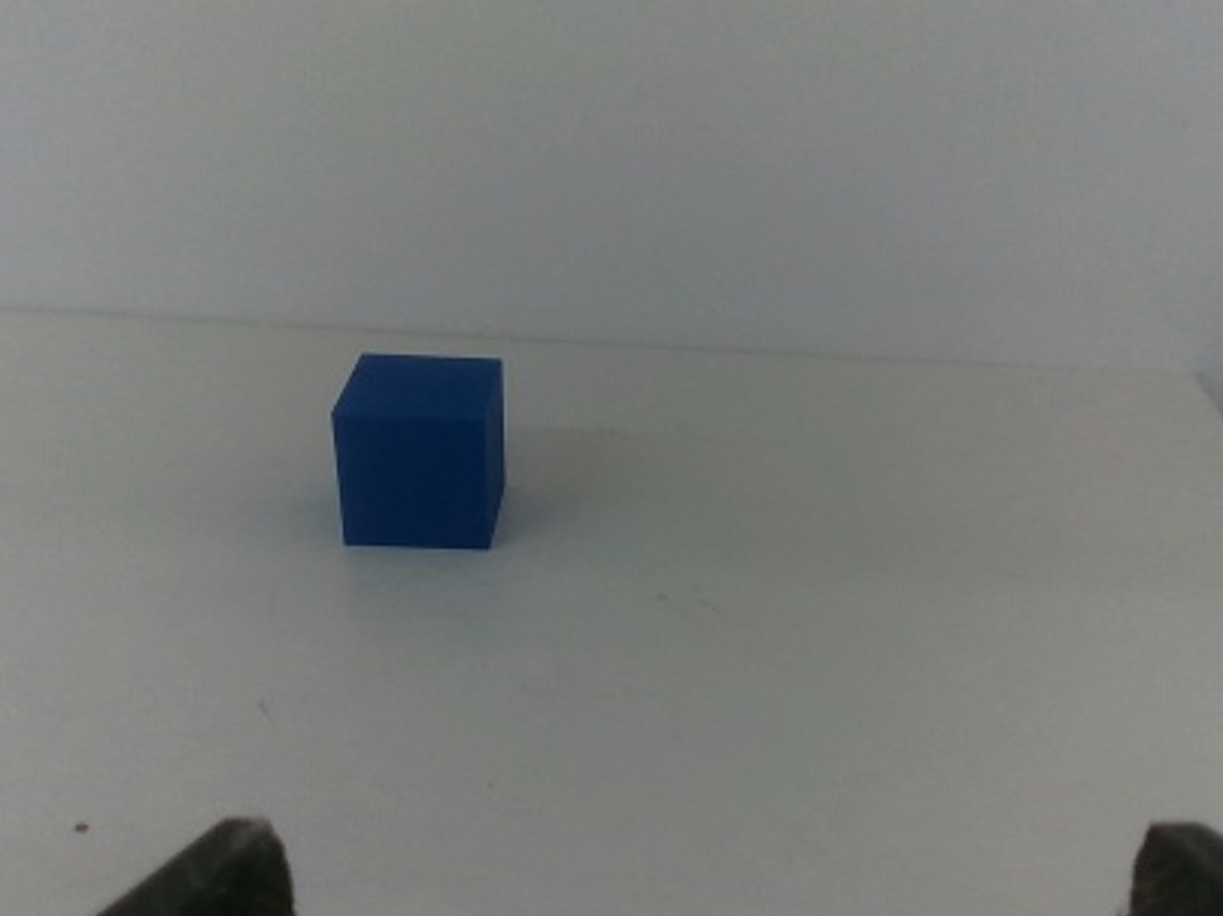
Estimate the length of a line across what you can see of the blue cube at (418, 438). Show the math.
Physical size ≈ 6.7 cm
Edges: (418, 356), (418, 544)
Size in the image = 544 − 356 = 188 px
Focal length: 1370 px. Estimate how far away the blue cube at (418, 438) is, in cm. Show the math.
Depth = focal length × physical size ÷ size in the image = 1370 × 6.7 ÷ 188 = 48.8 cm
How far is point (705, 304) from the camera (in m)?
0.638
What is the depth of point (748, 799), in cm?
36.4
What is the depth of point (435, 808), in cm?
35.6
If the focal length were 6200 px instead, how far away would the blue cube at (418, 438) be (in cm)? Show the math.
Depth = focal length × physical size ÷ size in the image = 6200 × 6.7 ÷ 188 = 221.0 cm
